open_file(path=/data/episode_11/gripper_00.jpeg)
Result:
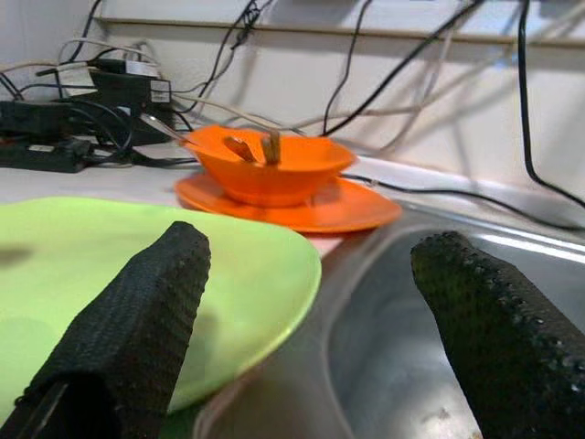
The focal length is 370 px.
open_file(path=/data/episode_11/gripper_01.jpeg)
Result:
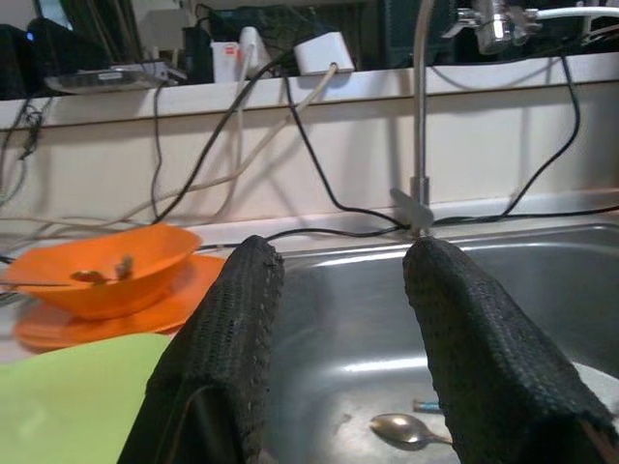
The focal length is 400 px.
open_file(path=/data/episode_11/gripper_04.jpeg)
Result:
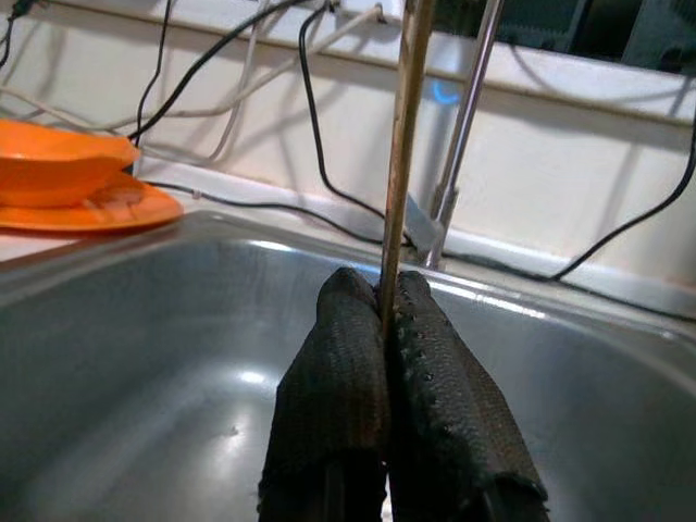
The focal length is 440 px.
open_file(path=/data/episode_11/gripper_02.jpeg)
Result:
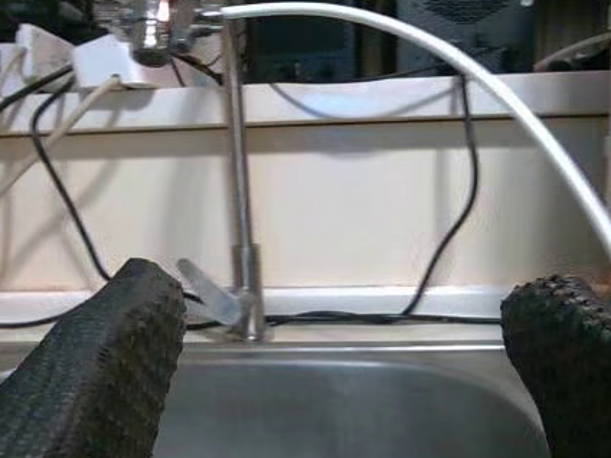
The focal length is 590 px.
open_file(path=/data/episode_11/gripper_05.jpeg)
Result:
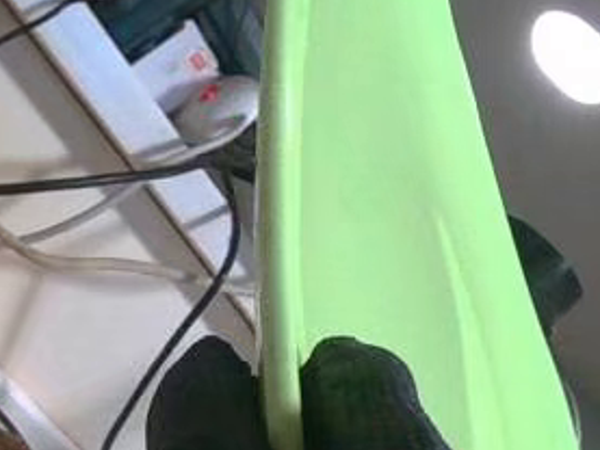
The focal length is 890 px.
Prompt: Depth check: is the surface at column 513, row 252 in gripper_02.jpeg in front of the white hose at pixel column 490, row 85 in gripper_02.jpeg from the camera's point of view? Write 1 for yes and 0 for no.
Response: 0

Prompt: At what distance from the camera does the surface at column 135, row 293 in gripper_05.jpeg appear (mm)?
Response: 624 millimeters

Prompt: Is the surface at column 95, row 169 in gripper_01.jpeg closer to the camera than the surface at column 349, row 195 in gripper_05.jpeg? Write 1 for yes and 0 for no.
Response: 0

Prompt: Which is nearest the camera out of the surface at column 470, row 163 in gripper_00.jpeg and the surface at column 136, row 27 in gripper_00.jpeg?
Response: the surface at column 470, row 163 in gripper_00.jpeg

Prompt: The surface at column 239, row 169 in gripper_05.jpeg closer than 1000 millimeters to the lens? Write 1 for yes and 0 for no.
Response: 1

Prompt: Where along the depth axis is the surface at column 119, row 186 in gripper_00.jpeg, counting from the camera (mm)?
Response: 398 millimeters

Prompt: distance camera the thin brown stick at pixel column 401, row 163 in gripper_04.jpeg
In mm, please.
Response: 67 millimeters

